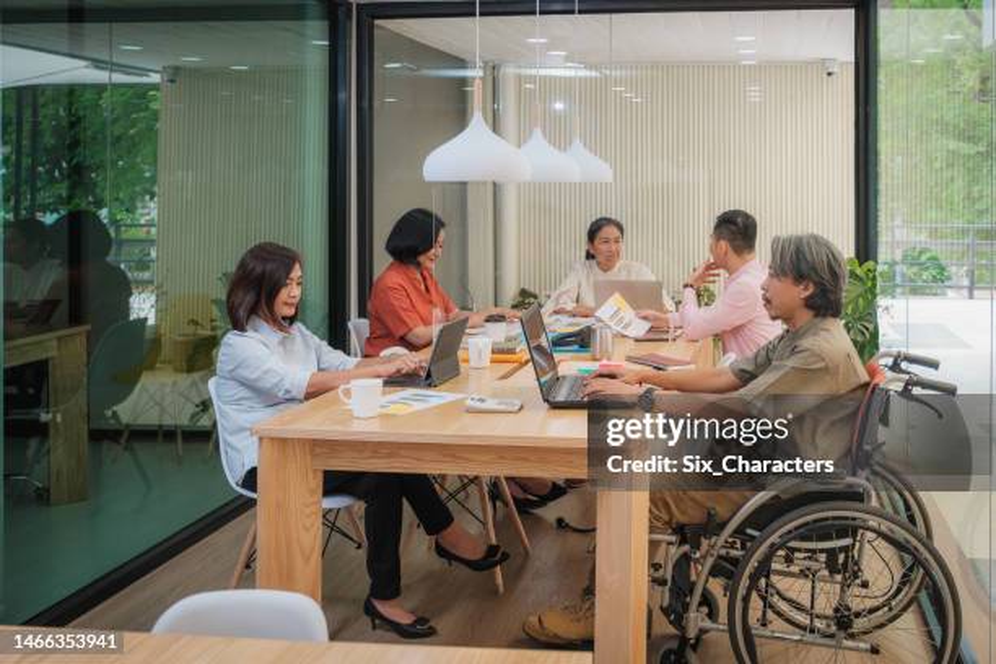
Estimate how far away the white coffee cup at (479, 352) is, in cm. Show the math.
Opposite edges: (479, 335), (479, 368)
Actual span ≈ 12.0 cm
Span in pixels = 368 - 335 = 33 px
Focal length ≈ 1110 px
Depth = focal length · actual span / span in pixels = 1110 · 12.0 / 33 = 403.6 cm
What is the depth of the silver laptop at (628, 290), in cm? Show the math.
Opposite edges: (593, 295), (665, 296)
Actual span ≈ 38.4 cm
Span in pixels = √((665 - 593)² + (296 - 295)²) = 72 px
Depth = focal length · actual span / span in pixels = 1110 · 38.4 / 72 = 592.0 cm
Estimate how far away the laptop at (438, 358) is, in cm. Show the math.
Opposite edges: (394, 386), (464, 317)
Actual span ≈ 32.8 cm
Span in pixels = √((464 - 394)² + (386 - 317)²) = 98 px
Depth = focal length · actual span / span in pixels = 1110 · 32.8 / 98 = 371.5 cm
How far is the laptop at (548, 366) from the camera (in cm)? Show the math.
Opposite edges: (536, 305), (570, 408)
Actual span ≈ 32.8 cm
Span in pixels = √((570 - 536)² + (408 - 305)²) = 108 px
Depth = focal length · actual span / span in pixels = 1110 · 32.8 / 108 = 337.1 cm
